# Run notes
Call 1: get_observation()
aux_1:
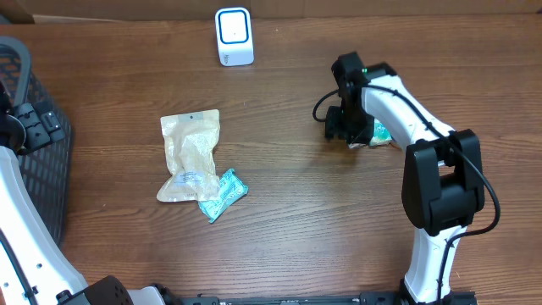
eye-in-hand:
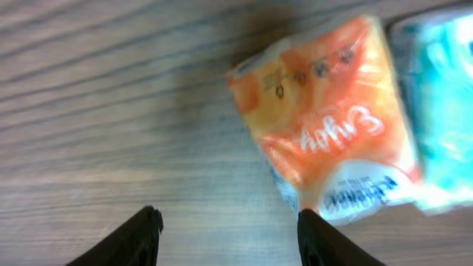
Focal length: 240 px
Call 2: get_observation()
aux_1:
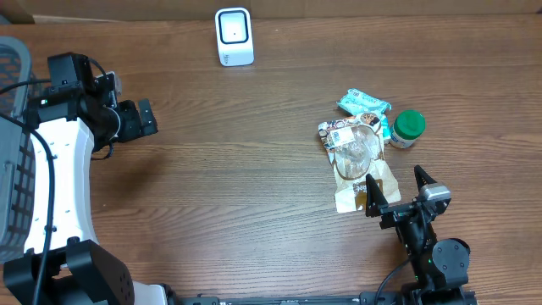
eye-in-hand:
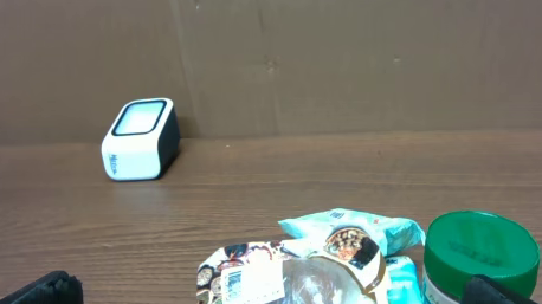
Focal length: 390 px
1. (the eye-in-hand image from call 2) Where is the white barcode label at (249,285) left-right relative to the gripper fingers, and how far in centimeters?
2.2 left
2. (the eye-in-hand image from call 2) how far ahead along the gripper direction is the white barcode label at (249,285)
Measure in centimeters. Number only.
14.0
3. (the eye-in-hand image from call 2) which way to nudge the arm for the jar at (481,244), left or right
right
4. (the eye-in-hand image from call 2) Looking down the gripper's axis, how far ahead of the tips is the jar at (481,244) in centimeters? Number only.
12.5
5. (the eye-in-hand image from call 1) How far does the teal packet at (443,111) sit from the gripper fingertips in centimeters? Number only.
8.4
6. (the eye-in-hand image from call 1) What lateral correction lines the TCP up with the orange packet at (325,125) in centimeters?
3.2 right
